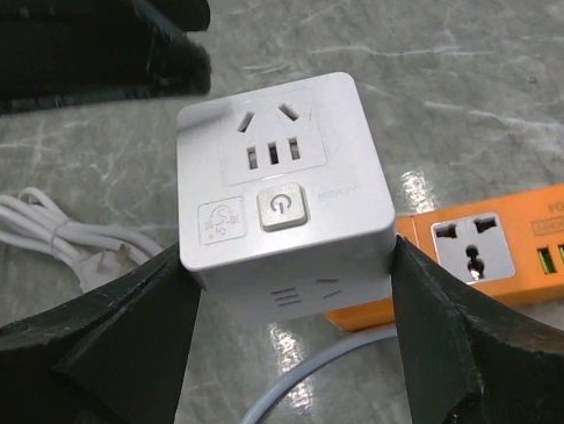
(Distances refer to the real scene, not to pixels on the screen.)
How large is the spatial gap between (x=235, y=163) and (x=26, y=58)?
0.059 metres

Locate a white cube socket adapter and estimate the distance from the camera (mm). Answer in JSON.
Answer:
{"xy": [280, 181], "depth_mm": 128}

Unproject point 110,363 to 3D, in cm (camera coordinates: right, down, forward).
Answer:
(-3.2, 2.8, 8.8)

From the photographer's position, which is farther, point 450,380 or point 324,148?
point 324,148

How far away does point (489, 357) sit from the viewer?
0.065 metres

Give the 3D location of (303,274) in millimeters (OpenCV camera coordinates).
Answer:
(6, 18, 133)

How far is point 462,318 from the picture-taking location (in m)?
0.081

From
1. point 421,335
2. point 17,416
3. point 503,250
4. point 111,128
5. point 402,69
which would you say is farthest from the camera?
point 111,128

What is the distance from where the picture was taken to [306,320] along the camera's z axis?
0.883 feet

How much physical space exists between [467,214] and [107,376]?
19.2 centimetres

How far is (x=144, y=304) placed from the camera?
10.4 cm

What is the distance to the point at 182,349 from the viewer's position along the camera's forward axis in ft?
0.430

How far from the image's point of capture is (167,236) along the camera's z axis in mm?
327

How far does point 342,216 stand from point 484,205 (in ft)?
0.454

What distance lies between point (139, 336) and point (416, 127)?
0.781ft

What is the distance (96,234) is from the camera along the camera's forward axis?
307 mm

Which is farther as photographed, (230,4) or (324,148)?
(230,4)

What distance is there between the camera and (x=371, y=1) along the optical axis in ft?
1.131
